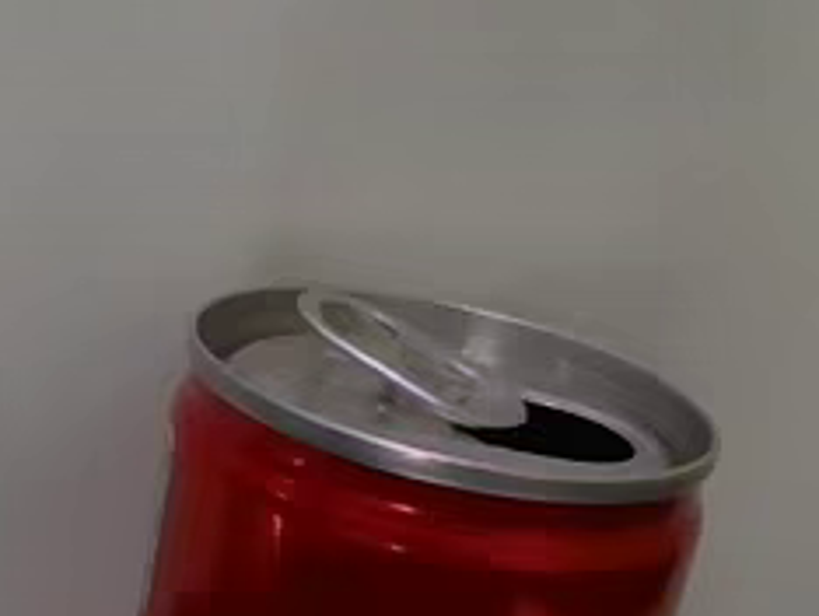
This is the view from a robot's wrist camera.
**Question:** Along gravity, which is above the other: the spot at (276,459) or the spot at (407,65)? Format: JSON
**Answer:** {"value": "spot at (276,459)"}

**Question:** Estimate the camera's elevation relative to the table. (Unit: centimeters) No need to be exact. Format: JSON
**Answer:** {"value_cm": 15}

